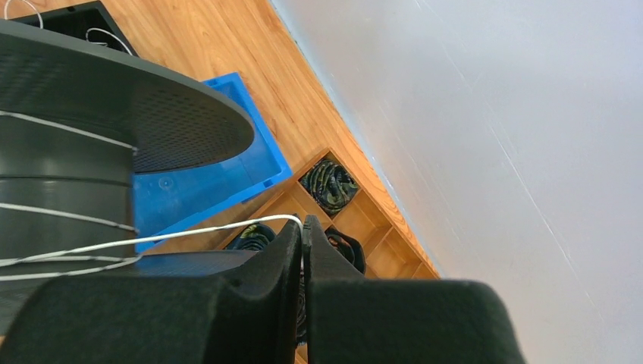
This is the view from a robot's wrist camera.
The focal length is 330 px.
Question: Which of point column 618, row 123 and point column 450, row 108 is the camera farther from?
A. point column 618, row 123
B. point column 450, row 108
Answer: B

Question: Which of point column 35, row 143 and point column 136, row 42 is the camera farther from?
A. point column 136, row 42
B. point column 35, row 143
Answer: A

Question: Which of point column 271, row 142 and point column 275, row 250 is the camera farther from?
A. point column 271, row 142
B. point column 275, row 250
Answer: A

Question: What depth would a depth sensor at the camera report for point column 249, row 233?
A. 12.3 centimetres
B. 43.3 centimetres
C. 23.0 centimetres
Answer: B

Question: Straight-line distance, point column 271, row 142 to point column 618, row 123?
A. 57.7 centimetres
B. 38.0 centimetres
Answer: B

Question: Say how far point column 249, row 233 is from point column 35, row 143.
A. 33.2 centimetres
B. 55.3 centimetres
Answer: A

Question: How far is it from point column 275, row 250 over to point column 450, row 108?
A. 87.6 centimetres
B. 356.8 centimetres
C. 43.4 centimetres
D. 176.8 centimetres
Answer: C

